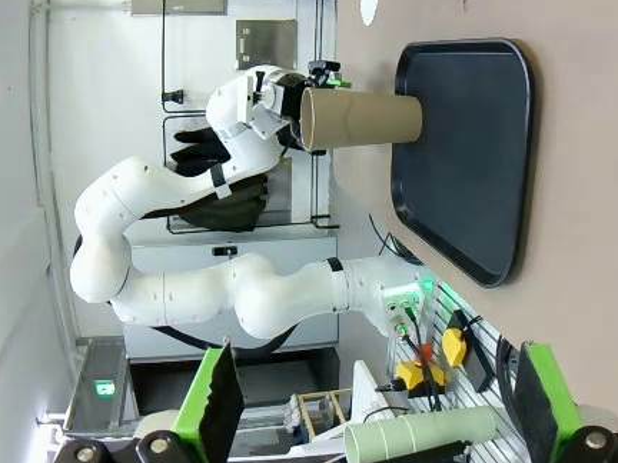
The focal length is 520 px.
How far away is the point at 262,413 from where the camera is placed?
509.6cm

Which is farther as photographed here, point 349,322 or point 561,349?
point 349,322

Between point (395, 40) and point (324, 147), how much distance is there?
0.787 feet

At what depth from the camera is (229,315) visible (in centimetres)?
445.6

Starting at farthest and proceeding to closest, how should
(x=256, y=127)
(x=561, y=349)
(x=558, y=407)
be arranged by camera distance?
(x=256, y=127), (x=561, y=349), (x=558, y=407)

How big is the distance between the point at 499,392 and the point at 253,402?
189.70 inches

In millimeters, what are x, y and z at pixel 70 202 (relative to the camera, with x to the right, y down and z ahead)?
(-2101, -245, 4242)

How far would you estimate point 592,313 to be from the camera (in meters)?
0.38

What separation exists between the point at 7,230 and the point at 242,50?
7.721ft

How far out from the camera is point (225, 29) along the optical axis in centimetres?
408.3

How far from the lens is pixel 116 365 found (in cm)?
455.6

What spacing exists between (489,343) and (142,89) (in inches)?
155.15

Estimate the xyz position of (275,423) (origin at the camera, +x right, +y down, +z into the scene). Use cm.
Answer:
(-27.5, 145.2, 375.1)

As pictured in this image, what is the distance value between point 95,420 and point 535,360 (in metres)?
4.55

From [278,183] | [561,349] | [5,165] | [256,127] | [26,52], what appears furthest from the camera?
[278,183]

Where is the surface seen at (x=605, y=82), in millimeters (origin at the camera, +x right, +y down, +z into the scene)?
(230, -118, 347)

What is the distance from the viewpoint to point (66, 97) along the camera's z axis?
3980 mm

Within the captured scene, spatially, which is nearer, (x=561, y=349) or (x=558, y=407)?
(x=558, y=407)

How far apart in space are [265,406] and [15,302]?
9.656 feet

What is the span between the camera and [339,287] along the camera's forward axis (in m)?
1.04

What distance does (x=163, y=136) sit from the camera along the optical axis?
166.29 inches

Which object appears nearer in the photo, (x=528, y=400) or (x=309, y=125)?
(x=528, y=400)

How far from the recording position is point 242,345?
4.57 metres
